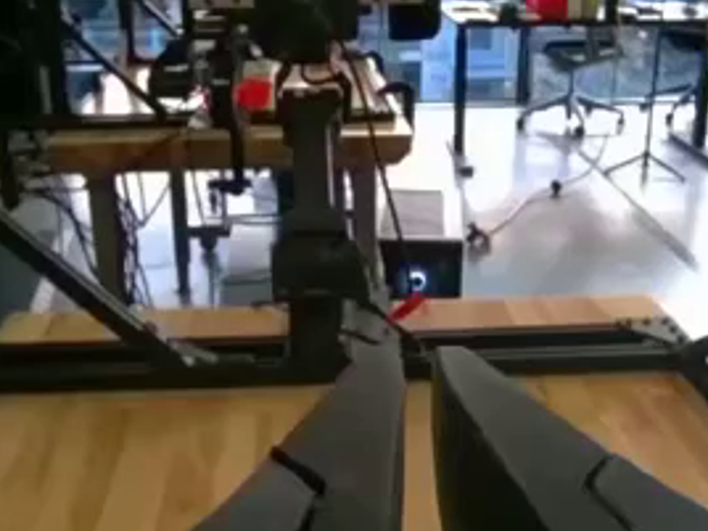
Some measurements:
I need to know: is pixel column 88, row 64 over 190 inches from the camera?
No.

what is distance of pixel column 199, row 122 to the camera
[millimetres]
1799

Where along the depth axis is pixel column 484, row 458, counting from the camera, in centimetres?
8.0

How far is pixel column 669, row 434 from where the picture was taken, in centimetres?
75.2

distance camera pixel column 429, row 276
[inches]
91.0

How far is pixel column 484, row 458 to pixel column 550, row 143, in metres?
4.732

